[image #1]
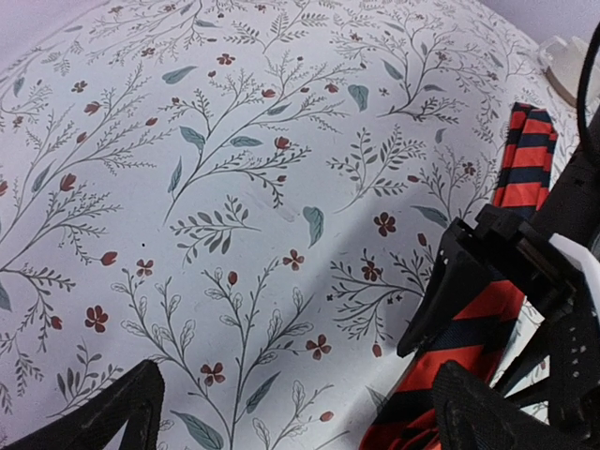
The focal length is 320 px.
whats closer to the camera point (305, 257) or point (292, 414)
Point (292, 414)
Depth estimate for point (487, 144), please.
26.3 centimeters
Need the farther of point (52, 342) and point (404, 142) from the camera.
Point (404, 142)
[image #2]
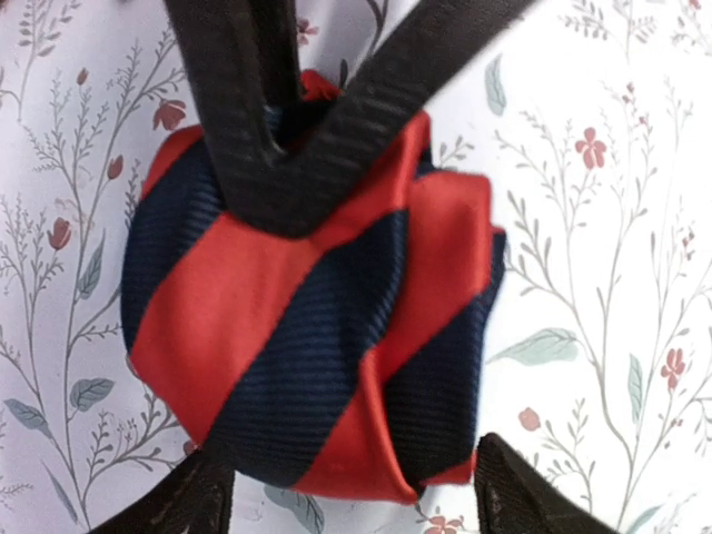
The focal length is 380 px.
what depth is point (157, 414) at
10.1 centimeters
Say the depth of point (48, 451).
10.0 centimeters
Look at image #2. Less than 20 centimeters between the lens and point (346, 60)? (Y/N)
Y
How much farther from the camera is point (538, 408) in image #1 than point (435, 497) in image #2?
6.5 centimeters
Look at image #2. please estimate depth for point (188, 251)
6.3 centimeters
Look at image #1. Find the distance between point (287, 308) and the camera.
18.2 centimeters
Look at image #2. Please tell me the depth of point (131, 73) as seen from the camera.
10.4 centimeters
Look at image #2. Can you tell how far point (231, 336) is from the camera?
6.1 centimeters
